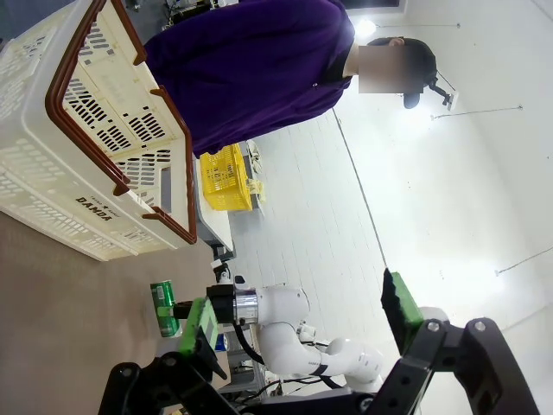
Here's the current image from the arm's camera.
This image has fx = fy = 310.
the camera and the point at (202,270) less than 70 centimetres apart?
nope
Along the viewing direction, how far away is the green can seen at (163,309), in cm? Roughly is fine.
66 centimetres.
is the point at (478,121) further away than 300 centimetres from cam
yep
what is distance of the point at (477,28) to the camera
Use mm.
The camera is 3849 millimetres from the point at (477,28).
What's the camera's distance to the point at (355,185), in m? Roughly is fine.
I'd estimate 4.74 metres.
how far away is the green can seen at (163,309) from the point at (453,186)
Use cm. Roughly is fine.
Estimated: 481 centimetres.
